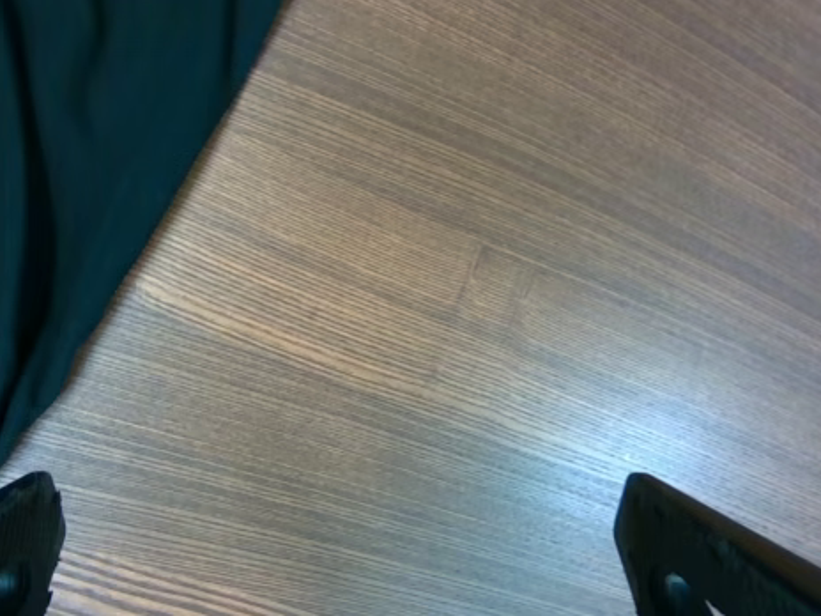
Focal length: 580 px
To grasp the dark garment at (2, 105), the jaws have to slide left.
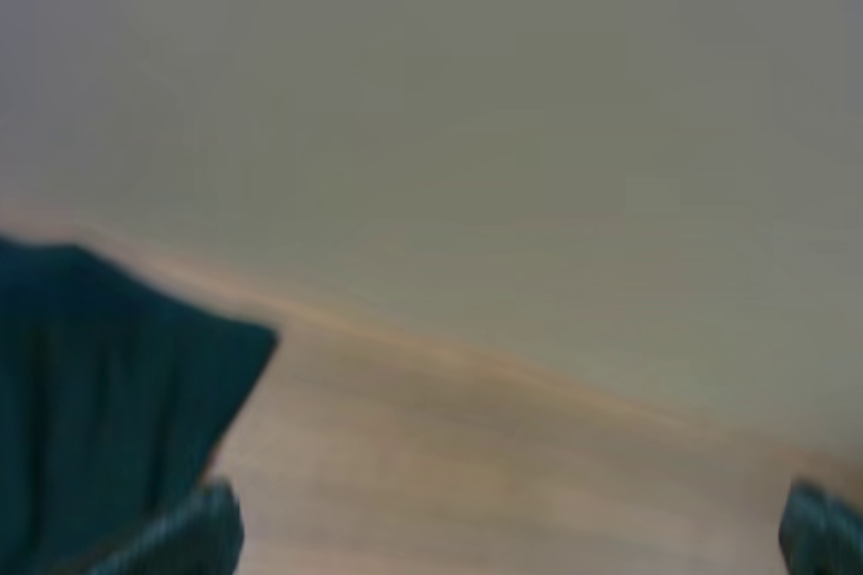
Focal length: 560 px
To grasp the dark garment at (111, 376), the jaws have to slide left.
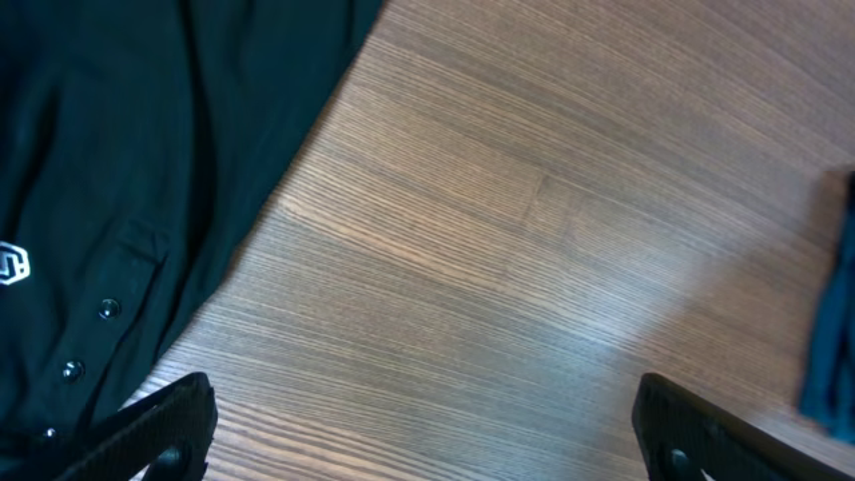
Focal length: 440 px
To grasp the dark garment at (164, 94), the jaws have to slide left.
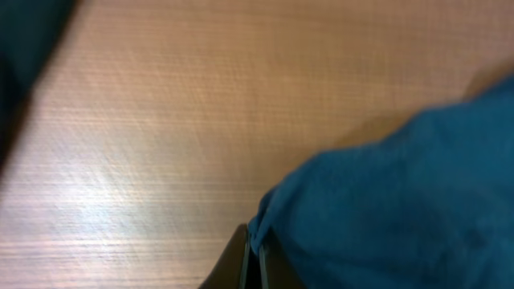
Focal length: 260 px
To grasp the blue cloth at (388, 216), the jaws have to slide right.
